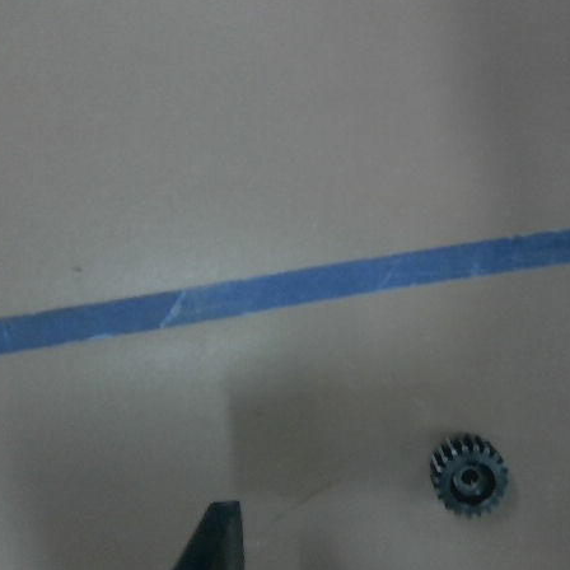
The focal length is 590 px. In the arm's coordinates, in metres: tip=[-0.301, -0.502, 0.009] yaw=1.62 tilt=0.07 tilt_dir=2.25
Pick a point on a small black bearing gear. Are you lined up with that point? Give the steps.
Small black bearing gear: at (468, 472)
Going straight down, the gripper lands at: (410, 485)
Gap right in the picture ~ 0.017 m
Gap up in the picture ~ 0.005 m
Picture right, in the arm's axes = (cos(yaw), sin(yaw)) = (cos(1.62), sin(1.62)) = (-0.049, 0.999)
Picture up, in the arm's axes = (-sin(yaw), cos(yaw)) = (-0.999, -0.049)
Move = gap right * picture right + gap up * picture up = 0.017 * (-0.049, 0.999) + 0.005 * (-0.999, -0.049) = (-0.006, 0.017) m
New position = tip + move = (-0.301, -0.502) + (-0.006, 0.017) = (-0.307, -0.485) m
Length of the move = sqrt((-0.006)**2 + 0.017**2) = 0.018 m
Lined up (within 0.02 m)? 0.018 < 0.02, so yes
